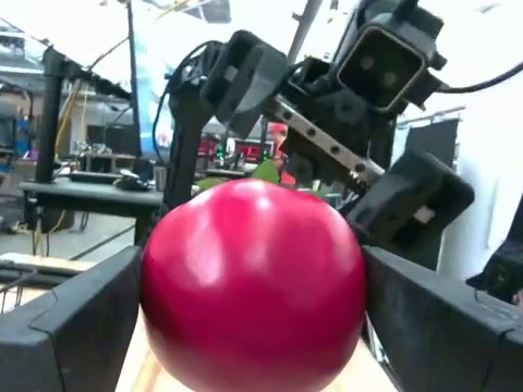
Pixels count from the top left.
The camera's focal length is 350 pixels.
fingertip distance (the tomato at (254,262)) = 27 millimetres
